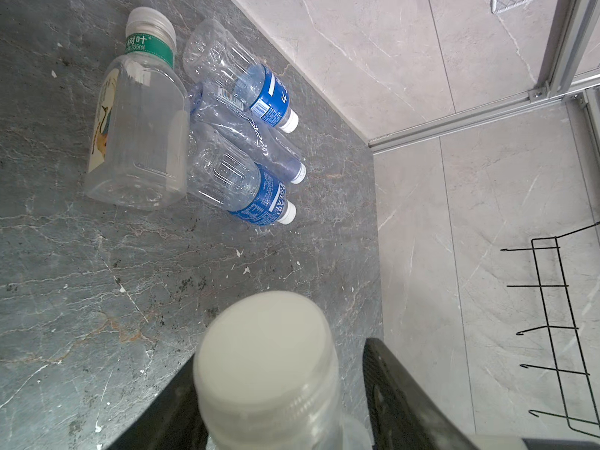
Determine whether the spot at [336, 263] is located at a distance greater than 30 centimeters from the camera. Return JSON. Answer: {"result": true}
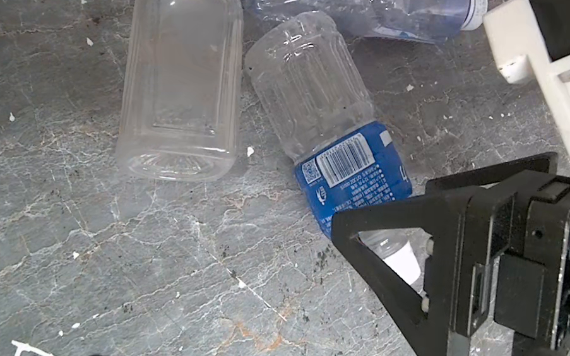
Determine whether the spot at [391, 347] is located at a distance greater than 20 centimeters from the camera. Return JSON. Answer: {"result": true}
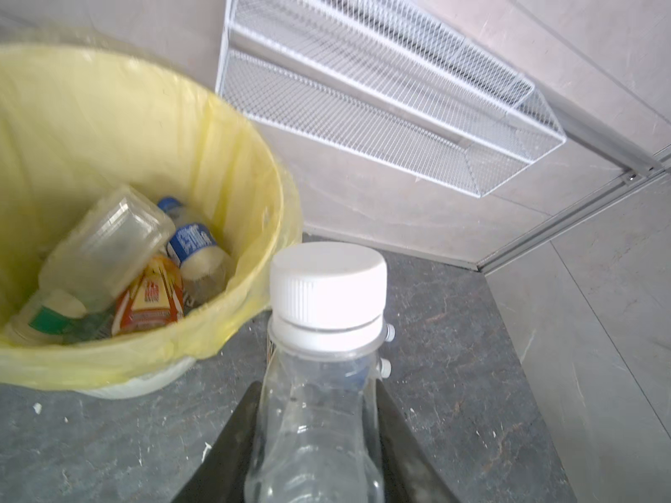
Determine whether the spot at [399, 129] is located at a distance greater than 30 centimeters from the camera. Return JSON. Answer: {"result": true}
